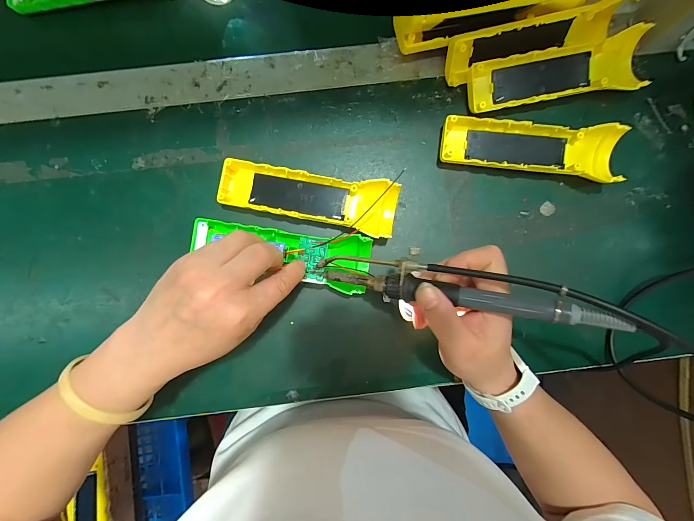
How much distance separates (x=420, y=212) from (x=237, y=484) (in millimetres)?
261

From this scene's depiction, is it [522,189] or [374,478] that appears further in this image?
[522,189]

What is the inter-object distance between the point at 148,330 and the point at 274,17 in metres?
0.540

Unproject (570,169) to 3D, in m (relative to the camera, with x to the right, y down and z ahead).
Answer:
(0.207, -0.084, 0.291)

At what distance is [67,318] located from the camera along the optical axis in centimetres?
30.0

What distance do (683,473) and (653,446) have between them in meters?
0.046

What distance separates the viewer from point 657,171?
0.312 m

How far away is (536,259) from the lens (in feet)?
1.021

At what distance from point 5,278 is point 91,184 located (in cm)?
12.2

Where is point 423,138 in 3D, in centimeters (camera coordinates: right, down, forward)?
(7.6, -12.0, 31.0)

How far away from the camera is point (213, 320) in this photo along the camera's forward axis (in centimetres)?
19.9

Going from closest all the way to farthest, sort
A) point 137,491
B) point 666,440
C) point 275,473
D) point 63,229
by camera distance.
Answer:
1. point 275,473
2. point 63,229
3. point 137,491
4. point 666,440

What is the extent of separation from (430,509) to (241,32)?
25.60 inches

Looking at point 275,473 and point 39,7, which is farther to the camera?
point 39,7

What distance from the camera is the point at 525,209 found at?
30.9 centimetres

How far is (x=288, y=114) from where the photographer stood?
0.309 metres

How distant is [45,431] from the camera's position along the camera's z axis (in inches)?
8.20

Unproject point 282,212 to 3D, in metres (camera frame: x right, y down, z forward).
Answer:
(-0.059, -0.044, 0.288)

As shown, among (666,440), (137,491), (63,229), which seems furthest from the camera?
(666,440)

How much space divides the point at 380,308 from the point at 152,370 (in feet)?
0.620

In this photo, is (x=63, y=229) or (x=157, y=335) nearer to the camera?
(x=157, y=335)

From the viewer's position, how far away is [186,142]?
0.306 metres

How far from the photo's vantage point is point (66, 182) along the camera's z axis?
0.999ft
